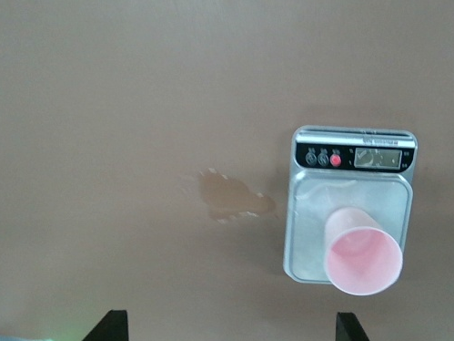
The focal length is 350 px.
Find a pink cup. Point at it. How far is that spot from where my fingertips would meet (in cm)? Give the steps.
Where the fingertips would meet: at (233, 319), depth: about 16.4 cm
Pink cup: at (363, 263), depth: about 36.2 cm
Ahead = object depth - fingertip depth = 36.2 - 16.4 = 19.8 cm
Right of the fingertips: about 12.1 cm
Down from the fingertips: about 1.7 cm
Distance = sqrt(ahead^2 + right^2 + down^2) = sqrt(19.8^2 + 12.1^2 + 1.7^2) = 23.3 cm
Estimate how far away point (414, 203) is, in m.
0.451
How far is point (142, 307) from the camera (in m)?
0.521
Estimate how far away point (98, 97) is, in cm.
43.0
